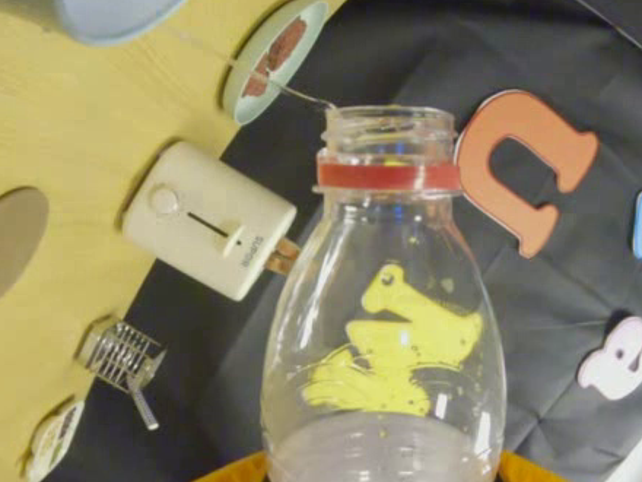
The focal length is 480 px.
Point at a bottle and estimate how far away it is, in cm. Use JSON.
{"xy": [383, 367], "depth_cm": 9.3}
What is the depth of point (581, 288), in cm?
106.5
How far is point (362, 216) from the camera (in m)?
0.097
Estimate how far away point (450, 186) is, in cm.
9.8
